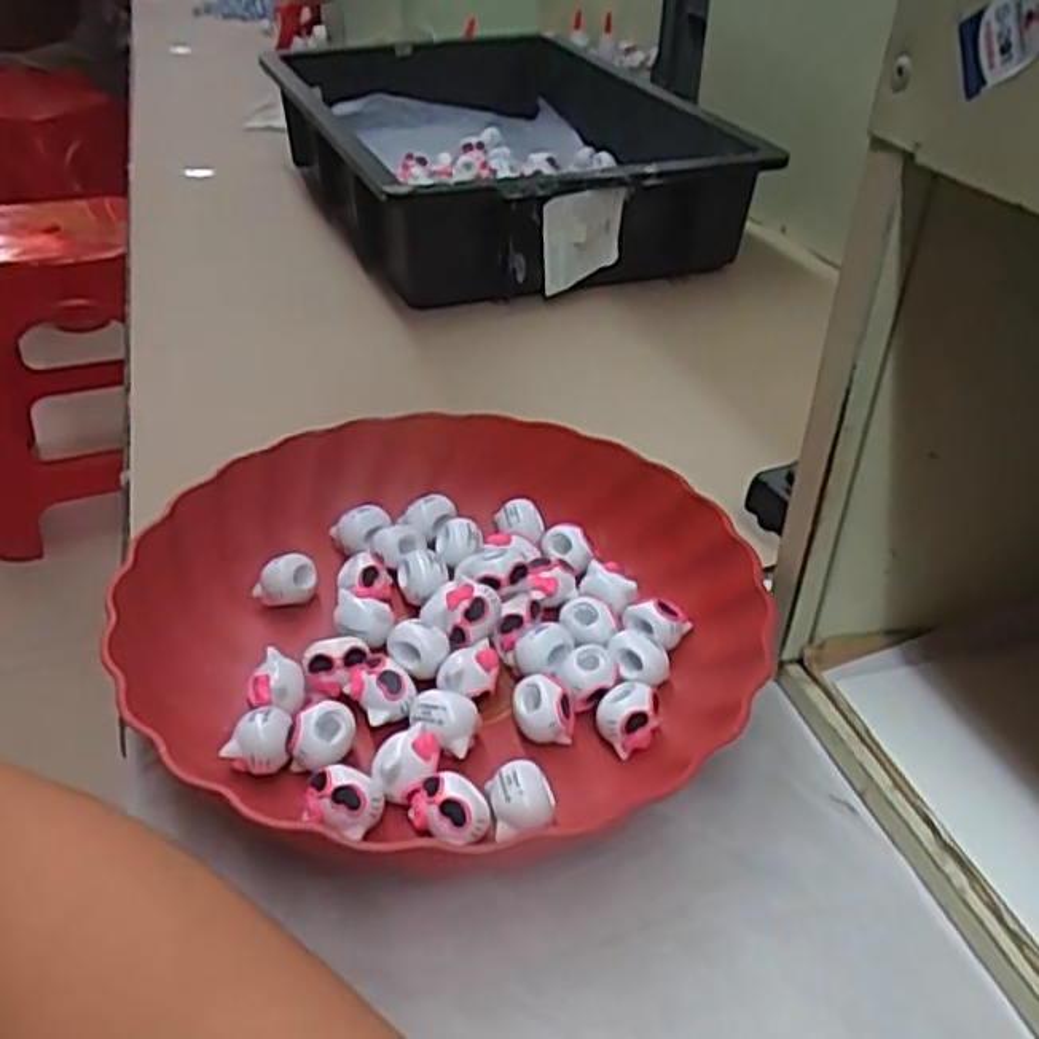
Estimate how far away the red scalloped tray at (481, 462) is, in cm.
39.0
